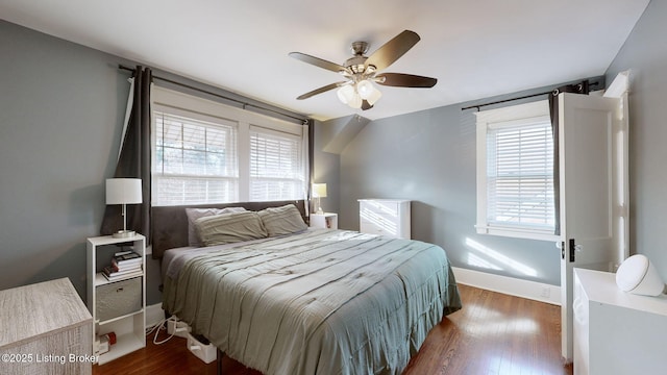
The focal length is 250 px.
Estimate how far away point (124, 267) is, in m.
2.093
